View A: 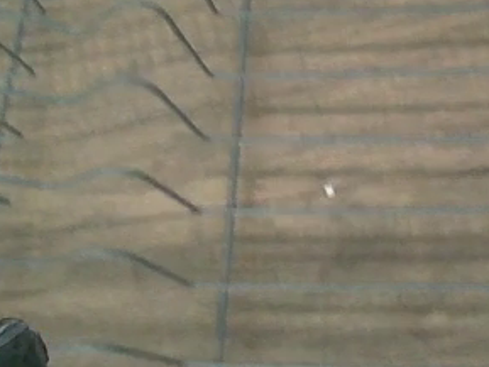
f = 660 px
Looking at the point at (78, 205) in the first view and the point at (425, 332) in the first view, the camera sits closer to the point at (425, 332) in the first view.
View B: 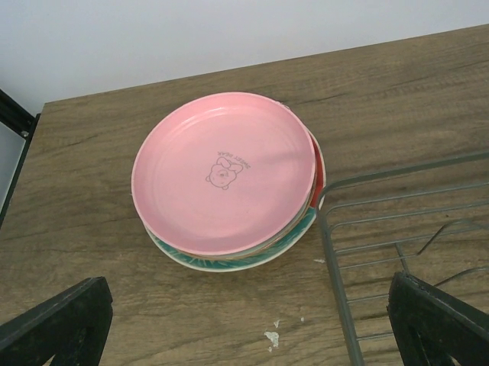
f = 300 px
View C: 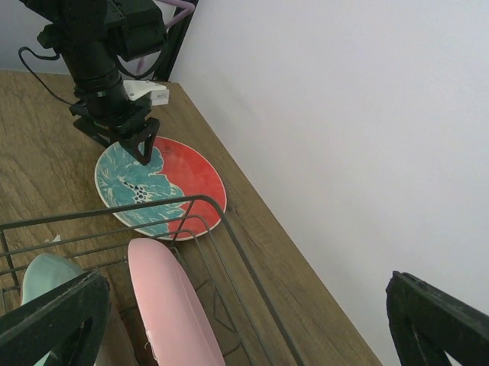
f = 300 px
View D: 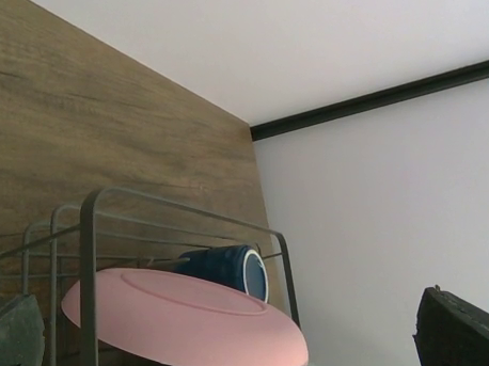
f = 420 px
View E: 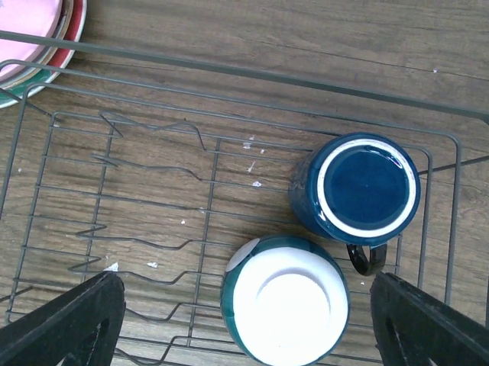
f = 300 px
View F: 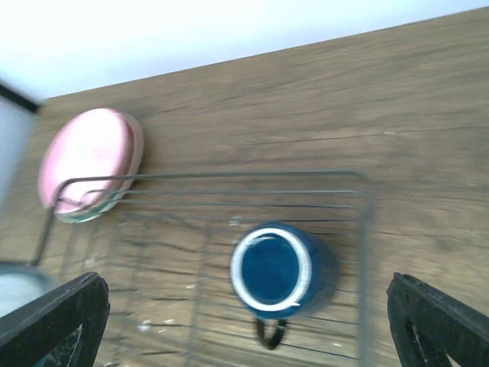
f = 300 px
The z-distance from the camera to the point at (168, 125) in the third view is 25 inches.
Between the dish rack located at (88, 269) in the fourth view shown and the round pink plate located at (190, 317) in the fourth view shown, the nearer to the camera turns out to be the dish rack.
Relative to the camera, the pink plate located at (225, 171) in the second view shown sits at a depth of 13 inches.
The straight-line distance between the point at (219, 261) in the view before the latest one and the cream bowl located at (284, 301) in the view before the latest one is 4 inches.
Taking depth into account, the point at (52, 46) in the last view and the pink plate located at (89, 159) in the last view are 9 inches apart.
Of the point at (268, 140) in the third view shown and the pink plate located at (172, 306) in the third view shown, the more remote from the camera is the point at (268, 140) in the third view shown.
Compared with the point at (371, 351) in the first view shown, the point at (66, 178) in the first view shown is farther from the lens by 2 inches.
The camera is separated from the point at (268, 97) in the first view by 12 inches.
